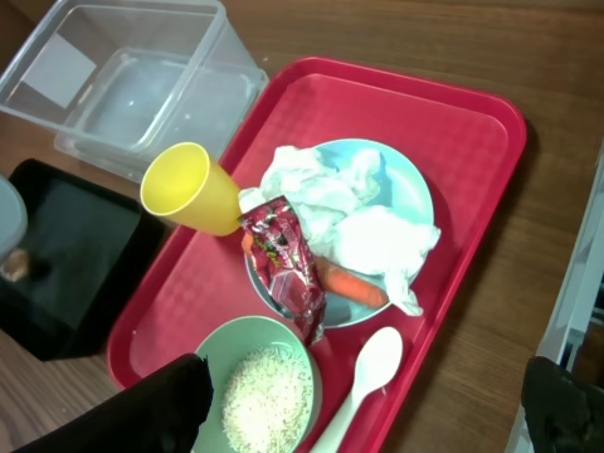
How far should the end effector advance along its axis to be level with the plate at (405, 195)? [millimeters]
around 283 mm
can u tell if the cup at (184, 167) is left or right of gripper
left
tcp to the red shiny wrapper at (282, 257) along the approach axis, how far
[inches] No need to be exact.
around 9 in
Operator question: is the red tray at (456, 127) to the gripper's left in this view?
nope
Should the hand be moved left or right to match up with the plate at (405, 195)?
right
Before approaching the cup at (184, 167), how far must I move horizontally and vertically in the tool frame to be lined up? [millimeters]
left: 180 mm, down: 44 mm
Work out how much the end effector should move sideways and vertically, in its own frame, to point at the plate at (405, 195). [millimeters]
right: 37 mm, down: 60 mm
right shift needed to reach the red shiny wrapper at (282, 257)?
nope
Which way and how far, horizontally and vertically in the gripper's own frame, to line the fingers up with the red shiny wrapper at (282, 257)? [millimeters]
left: 72 mm, down: 101 mm
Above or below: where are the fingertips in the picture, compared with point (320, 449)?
above
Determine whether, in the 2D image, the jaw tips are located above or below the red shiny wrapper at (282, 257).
below
